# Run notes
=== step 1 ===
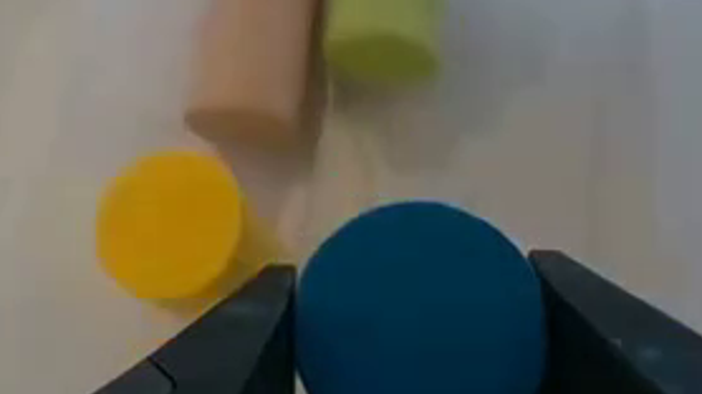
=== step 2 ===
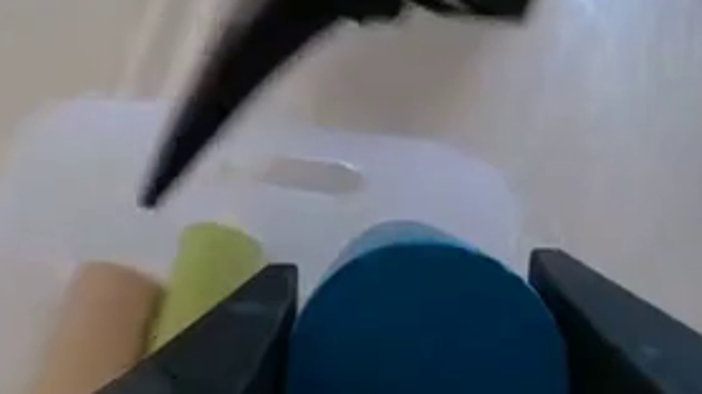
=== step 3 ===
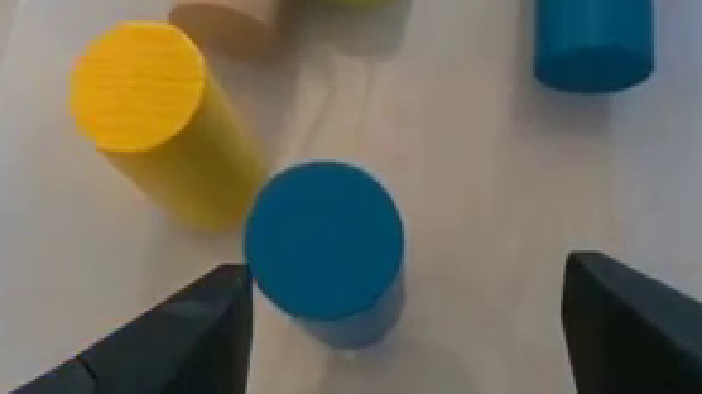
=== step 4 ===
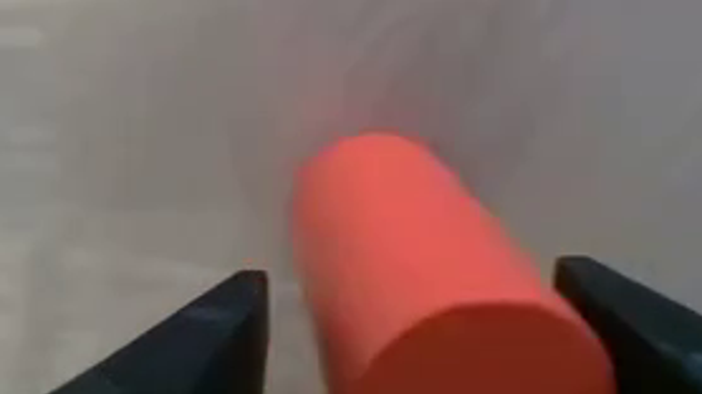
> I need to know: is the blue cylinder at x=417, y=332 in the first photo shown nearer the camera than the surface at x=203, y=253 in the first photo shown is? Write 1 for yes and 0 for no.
1
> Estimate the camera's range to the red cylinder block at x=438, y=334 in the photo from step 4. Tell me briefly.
0.082 m from the camera.
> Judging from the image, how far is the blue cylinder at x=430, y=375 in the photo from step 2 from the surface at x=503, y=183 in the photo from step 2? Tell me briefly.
0.244 m or so.
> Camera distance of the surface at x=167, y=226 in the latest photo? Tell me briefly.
About 0.140 m.
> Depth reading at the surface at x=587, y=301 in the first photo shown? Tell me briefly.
About 0.091 m.
